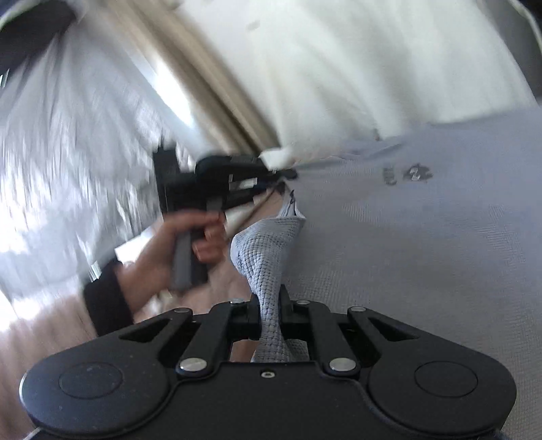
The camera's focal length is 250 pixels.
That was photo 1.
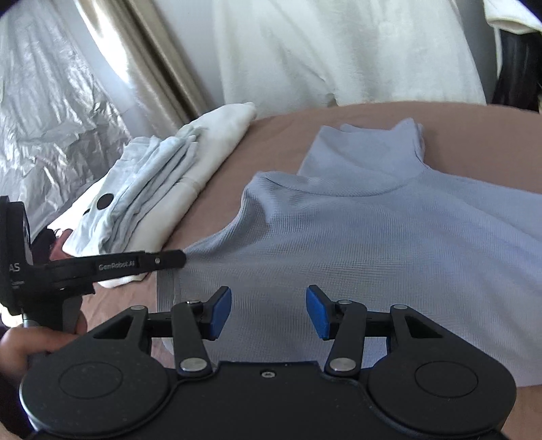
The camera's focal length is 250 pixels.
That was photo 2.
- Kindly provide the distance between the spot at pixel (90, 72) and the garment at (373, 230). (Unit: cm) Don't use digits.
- One hundred seventeen centimetres
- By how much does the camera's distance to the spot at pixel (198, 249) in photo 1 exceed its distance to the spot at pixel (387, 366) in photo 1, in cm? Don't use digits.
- Twenty centimetres
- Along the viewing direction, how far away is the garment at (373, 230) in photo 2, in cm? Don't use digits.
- Twenty-five centimetres
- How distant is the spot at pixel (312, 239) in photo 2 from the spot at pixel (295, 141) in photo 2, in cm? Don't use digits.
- Twenty-six centimetres
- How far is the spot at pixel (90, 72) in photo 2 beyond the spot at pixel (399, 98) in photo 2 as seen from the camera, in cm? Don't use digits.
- Twelve centimetres
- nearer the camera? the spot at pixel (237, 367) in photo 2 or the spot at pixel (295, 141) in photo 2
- The spot at pixel (237, 367) in photo 2
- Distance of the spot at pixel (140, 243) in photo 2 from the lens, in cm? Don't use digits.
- Thirty-five centimetres
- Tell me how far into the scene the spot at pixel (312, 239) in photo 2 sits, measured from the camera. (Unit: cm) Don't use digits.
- Twenty-six centimetres
